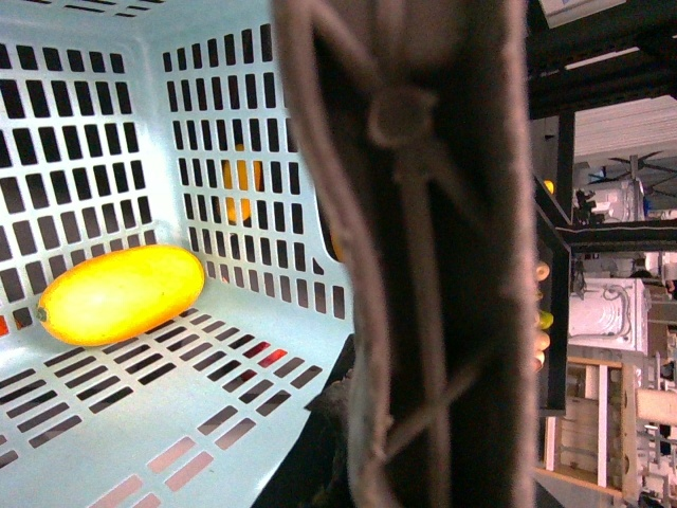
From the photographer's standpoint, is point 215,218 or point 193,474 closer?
point 193,474

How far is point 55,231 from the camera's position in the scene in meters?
0.28

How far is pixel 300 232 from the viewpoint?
293 millimetres

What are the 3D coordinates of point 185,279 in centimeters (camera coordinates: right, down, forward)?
(-11.4, 1.5, 31.7)

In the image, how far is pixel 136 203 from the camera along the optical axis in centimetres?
31.8

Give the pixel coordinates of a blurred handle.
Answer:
(423, 265)

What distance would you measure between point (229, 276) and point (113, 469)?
10.78 inches

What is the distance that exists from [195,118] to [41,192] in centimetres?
11.1

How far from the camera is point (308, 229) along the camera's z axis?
0.29m

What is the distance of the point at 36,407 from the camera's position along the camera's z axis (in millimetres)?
245

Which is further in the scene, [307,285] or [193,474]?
[307,285]

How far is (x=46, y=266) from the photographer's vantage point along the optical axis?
0.28m

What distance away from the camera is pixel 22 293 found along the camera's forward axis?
10.65 inches

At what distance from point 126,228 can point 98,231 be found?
0.02m

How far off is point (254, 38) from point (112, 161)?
0.13 metres

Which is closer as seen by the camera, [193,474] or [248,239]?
[193,474]

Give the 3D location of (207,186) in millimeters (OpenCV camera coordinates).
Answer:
(-98, -55, 320)

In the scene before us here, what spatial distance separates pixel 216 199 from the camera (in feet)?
1.05
